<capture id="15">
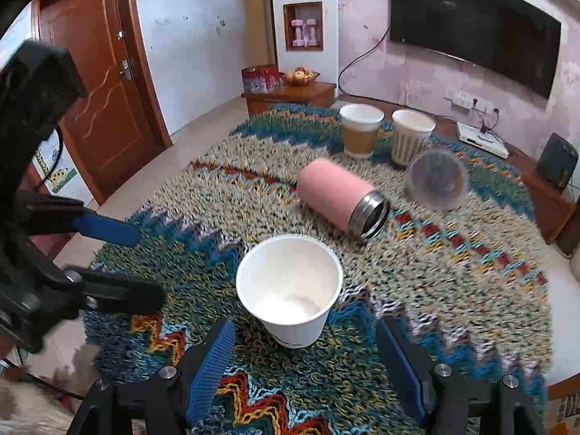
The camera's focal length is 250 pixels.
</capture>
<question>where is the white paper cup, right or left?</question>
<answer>right</answer>
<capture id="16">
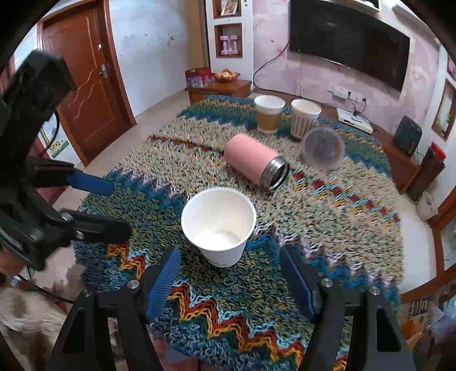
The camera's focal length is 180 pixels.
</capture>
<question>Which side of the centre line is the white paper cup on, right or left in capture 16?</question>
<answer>right</answer>
